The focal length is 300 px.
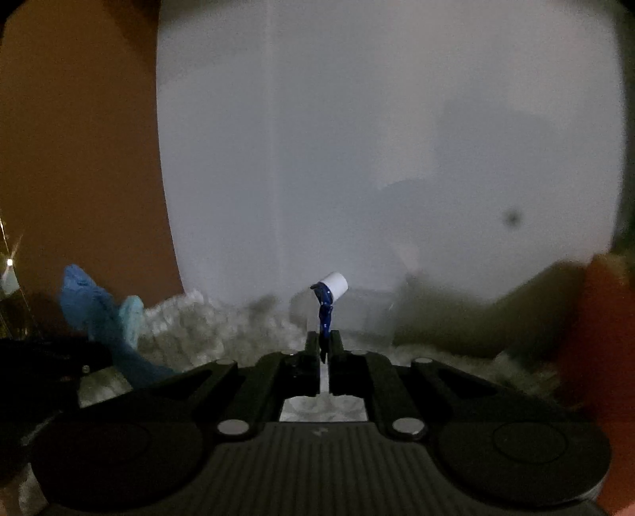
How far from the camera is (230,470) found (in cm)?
4.2

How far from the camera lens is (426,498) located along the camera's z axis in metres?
0.036

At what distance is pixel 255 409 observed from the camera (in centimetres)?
6.2

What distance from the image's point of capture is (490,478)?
0.036m

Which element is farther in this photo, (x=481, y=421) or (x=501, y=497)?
(x=481, y=421)

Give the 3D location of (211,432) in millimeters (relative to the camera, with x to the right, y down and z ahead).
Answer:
(-25, 35, 55)

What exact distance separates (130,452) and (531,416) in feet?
0.287

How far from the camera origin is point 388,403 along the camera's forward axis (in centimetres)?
6.5

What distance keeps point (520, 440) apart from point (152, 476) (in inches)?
2.80

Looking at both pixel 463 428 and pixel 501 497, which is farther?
pixel 463 428

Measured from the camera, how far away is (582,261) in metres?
0.166

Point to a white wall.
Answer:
(377, 139)

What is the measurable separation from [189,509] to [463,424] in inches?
2.20

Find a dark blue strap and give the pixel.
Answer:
(325, 317)

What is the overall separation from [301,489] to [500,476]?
0.035 metres

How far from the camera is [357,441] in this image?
0.052 metres

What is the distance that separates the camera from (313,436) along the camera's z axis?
2.13 inches

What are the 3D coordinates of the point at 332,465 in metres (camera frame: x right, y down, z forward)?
(0.001, 0.035, 0.046)

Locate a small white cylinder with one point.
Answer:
(335, 283)
